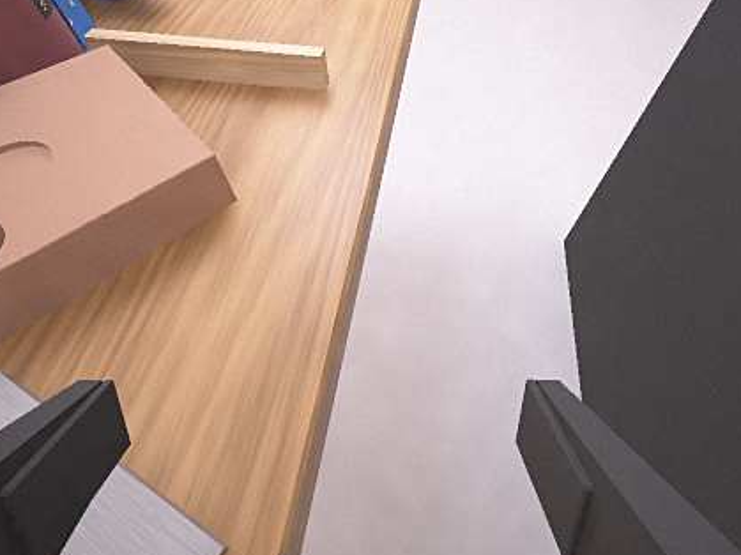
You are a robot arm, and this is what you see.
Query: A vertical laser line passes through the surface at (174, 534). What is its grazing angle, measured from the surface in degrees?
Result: 90
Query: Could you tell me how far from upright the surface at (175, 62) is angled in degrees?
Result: 0
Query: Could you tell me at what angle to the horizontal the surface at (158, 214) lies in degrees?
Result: 90
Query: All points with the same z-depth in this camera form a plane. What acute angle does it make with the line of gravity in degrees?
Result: 60
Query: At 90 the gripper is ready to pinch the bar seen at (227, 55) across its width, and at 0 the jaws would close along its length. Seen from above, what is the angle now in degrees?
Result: 11
